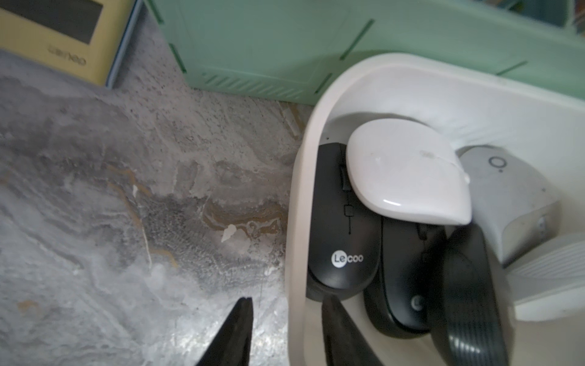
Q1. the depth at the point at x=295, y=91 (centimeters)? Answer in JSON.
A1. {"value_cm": 12.5}

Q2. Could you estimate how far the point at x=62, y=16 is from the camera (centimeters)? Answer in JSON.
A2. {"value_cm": 10.8}

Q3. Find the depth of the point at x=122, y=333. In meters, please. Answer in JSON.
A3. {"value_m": 0.124}

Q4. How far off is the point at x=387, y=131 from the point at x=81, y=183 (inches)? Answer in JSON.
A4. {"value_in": 7.0}

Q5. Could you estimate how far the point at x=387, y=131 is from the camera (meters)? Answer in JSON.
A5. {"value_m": 0.111}

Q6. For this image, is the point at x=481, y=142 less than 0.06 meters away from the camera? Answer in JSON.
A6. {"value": false}

